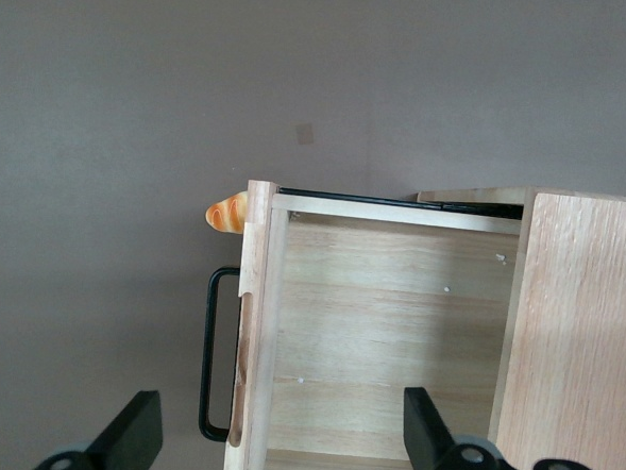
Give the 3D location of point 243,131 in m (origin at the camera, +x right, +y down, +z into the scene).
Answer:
(-0.103, -0.154, 0.616)

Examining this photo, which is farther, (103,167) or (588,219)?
(103,167)

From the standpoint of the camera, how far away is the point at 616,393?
318mm

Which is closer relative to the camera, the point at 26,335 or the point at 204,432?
the point at 204,432

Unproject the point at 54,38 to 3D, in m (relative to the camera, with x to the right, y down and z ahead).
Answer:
(-0.374, -0.284, 0.598)

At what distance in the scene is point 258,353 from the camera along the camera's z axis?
0.343 meters

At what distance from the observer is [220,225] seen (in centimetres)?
59.6

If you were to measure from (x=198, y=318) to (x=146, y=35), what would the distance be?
0.426 meters

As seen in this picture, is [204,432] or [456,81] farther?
[456,81]

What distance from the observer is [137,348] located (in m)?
0.641

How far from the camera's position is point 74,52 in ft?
1.969

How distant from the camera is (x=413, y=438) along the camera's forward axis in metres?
0.130

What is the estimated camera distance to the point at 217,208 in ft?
1.949

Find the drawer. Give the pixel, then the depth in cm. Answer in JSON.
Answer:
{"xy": [391, 322], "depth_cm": 42.9}

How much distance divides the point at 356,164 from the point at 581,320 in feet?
1.253

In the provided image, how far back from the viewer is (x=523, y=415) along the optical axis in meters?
0.318

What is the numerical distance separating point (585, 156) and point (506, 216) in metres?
0.373

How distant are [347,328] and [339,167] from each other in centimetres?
27.8
